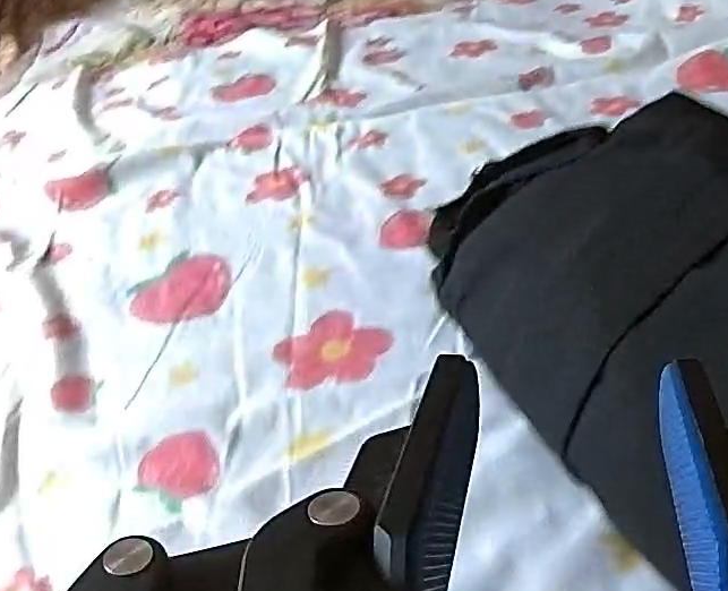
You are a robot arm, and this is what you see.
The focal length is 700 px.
Q1. How far from the camera would you say the point at (699, 424) is? No need to be exact. Don't use digits.
A1. Nine centimetres.

Q2. I'm wondering how far the point at (371, 508) is from the point at (699, 424). No need to be exact. Don't use digits.
A2. Five centimetres.

Q3. So how far away from us is the point at (371, 508) in this picture? No need to be exact. Don't use digits.
A3. Nine centimetres.

Q4. Estimate the distance between the camera and the point at (298, 563). No need to be exact. Don't use digits.
A4. Eight centimetres.

